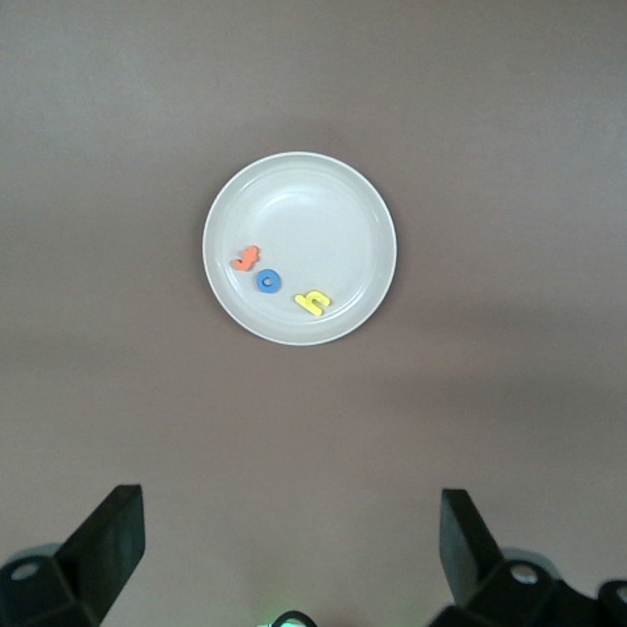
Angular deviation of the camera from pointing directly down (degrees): 15
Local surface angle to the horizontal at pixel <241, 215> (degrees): 20
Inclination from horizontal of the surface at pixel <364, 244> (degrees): 17
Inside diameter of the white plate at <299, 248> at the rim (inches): 7
